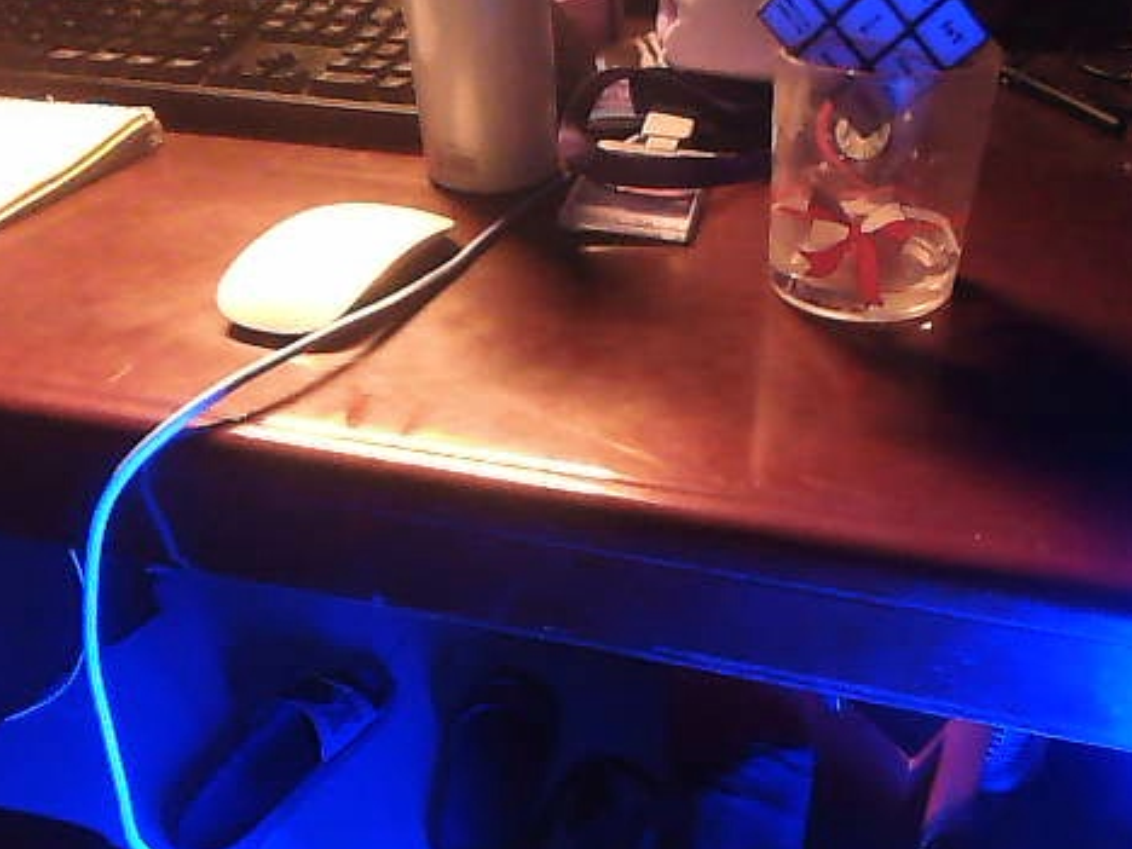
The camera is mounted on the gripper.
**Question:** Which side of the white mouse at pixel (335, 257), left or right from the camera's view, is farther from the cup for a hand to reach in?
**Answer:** left

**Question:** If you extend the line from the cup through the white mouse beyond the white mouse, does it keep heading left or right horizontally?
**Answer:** left

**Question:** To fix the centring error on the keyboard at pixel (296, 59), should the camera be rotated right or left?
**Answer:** left

